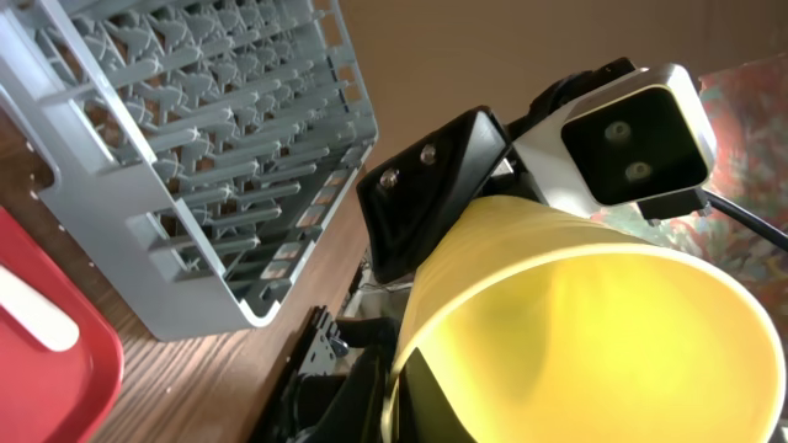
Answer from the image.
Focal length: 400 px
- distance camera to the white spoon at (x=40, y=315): 261 millimeters.
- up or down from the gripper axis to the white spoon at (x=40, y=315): Down.
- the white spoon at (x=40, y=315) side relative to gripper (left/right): Left.
